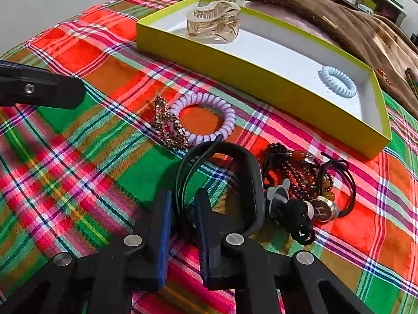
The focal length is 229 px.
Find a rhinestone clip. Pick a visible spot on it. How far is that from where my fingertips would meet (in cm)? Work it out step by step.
Where the fingertips would meet: at (182, 201), depth ≈ 12.9 cm
Rhinestone clip: at (169, 127), depth ≈ 15.9 cm
Forward = object depth - fingertip depth = 15.9 - 12.9 = 3.0 cm
Right of the fingertips ≈ -0.9 cm
Down from the fingertips ≈ -4.4 cm
Total distance = √(forward² + right² + down²) = √(3.0² + (-0.9)² + (-4.4)²) = 5.4 cm
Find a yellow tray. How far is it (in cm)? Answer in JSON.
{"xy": [256, 71], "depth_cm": 18.1}
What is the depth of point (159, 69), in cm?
21.5
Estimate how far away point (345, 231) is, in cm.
12.3
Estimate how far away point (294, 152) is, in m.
0.152
